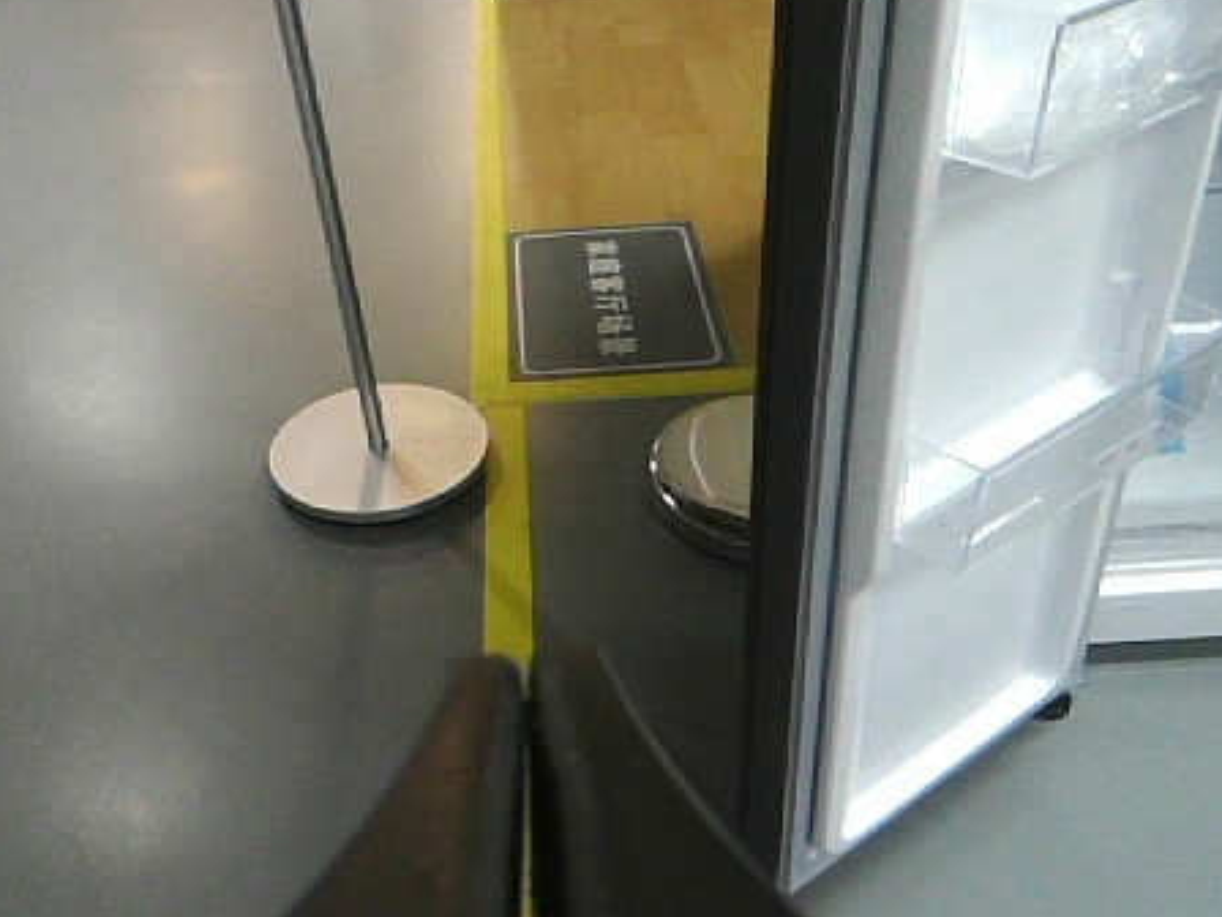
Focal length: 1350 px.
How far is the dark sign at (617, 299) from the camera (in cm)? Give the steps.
Actual span: about 29.5 cm
Endpoints: (512, 306), (711, 294)
Span in pixels = sqrt((711 - 512)^2 + (306 - 294)^2) = 199 px
Depth = focal length * actual span / span in pixels = 1350 * 29.5 / 199 = 200.1 cm
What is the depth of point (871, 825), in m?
1.079
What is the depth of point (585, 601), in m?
1.450
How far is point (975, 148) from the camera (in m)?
0.706
